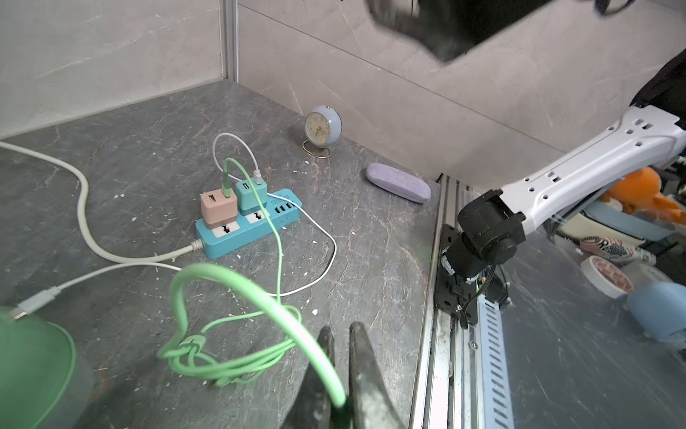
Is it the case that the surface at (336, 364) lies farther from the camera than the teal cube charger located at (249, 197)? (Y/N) N
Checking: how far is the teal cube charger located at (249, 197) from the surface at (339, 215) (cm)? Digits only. 18.0
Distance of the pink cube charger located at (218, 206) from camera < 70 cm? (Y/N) Y
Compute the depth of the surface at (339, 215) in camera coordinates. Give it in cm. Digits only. 47.0
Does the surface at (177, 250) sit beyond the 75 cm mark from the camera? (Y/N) N
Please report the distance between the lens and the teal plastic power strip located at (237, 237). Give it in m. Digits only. 0.349
